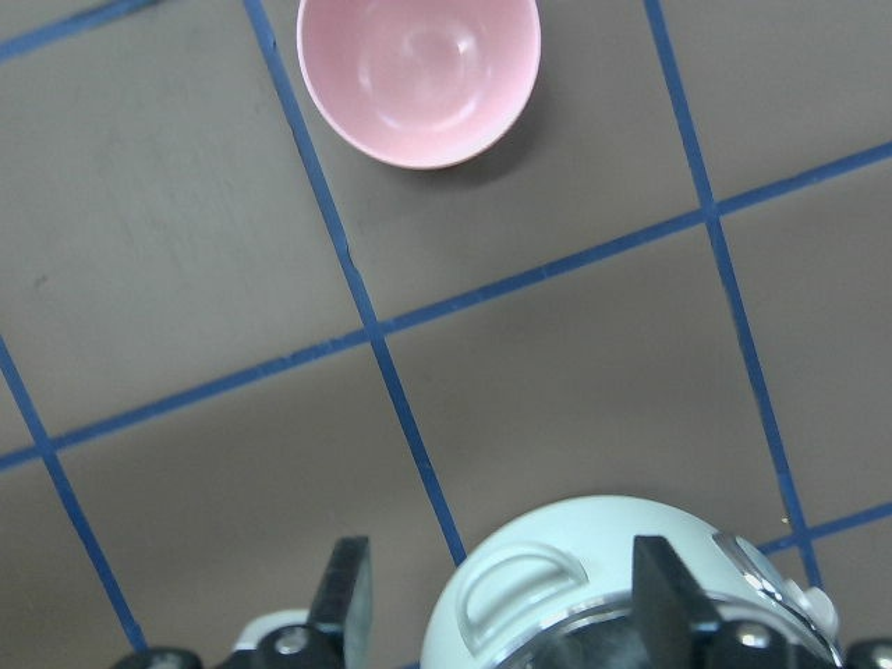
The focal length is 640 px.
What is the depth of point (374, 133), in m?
0.38
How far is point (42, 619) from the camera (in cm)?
45.6
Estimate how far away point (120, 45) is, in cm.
40.4
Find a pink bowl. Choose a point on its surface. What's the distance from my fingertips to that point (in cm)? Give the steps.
Where the fingertips would meet: at (499, 568), depth: about 16.0 cm
Pink bowl: at (420, 82), depth: about 40.5 cm
Forward = object depth - fingertip depth = 40.5 - 16.0 = 24.5 cm
Right of the fingertips: about -3.2 cm
Down from the fingertips: about -21.6 cm
Total distance = sqrt(forward^2 + right^2 + down^2) = sqrt(24.5^2 + (-3.2)^2 + (-21.6)^2) = 32.8 cm
